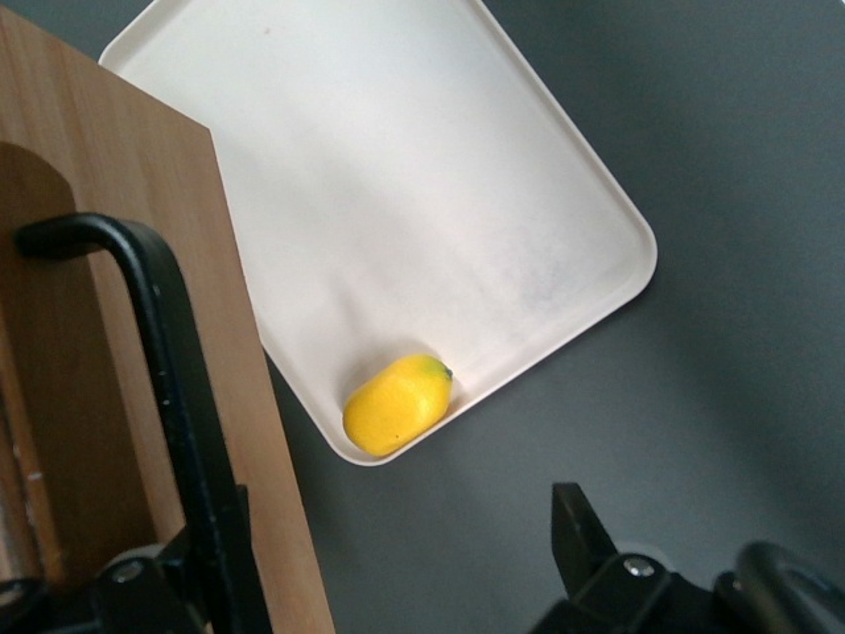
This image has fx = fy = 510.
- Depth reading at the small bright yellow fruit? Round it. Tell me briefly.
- 13 inches from the camera.
